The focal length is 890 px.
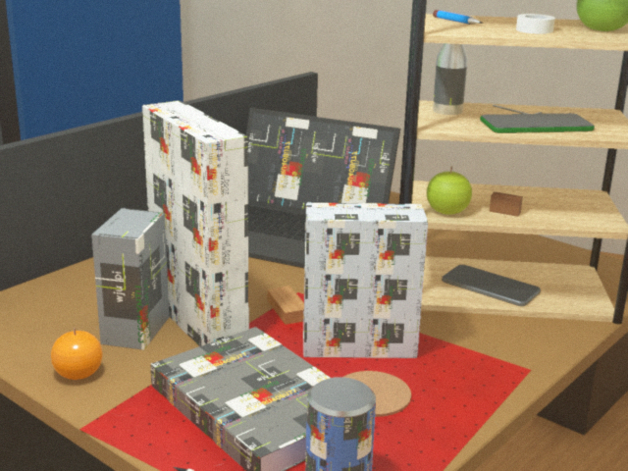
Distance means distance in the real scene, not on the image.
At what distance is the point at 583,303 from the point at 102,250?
2.407 ft

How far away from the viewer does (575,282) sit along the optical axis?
1.453 m

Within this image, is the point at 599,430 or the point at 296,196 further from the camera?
the point at 599,430

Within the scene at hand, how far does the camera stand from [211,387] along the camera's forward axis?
109.8cm

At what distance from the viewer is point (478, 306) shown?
1.365 metres

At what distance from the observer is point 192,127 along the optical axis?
116.2 centimetres

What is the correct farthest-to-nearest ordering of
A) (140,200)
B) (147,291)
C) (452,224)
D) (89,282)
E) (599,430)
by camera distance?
(599,430) → (140,200) → (89,282) → (452,224) → (147,291)

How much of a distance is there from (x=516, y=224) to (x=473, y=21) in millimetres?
303

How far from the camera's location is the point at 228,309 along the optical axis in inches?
47.63

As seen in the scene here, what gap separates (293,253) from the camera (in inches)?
60.02

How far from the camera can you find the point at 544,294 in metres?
1.408

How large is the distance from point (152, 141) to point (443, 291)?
511 mm

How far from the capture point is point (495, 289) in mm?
1401

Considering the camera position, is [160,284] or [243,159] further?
[160,284]

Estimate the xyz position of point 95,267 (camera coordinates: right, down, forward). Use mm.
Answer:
(-296, 43, 1205)

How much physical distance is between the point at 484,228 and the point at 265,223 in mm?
478

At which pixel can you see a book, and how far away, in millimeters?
(243,396), 1080 millimeters

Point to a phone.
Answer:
[492, 285]

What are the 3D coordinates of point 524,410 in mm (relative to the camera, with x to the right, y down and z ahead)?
(268, 223, 1130)
